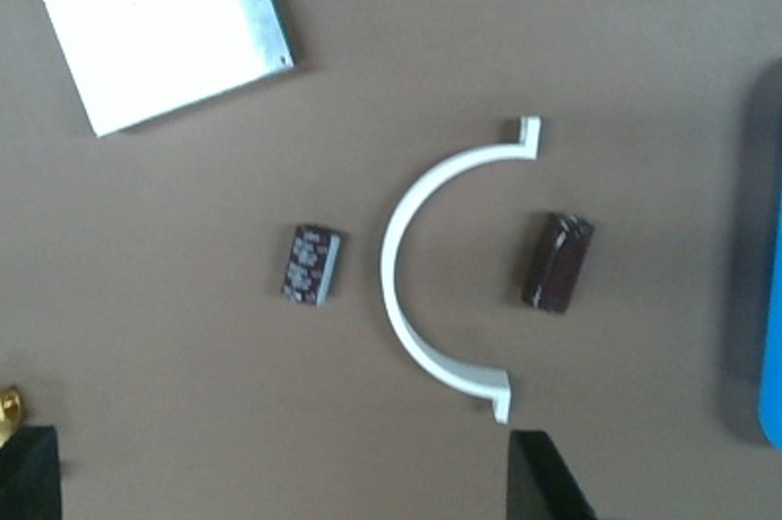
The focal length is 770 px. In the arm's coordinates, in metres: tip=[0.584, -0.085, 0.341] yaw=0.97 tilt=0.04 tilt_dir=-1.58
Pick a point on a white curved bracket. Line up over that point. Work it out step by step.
White curved bracket: at (475, 381)
Where the gripper would land: (333, 219)
Error right in the image ≈ 0.091 m
Error up in the image ≈ -0.106 m
Image right, in the arm's axes = (cos(yaw), sin(yaw)) = (cos(0.97), sin(0.97)) = (0.565, 0.825)
Image up, in the arm's axes = (-sin(yaw), cos(yaw)) = (-0.825, 0.565)
Move = error right × image right + error up × image up = 0.091 × (0.565, 0.825) + (-0.106) × (-0.825, 0.565) = (0.139, 0.015) m
Target = tip + move = (0.584, -0.085) + (0.139, 0.015) = (0.723, -0.070) m
Distance to move = √(0.139² + 0.015²) = 0.140 m
Lined up before the move (within 0.02 m)? 0.140 ≥ 0.02, so no
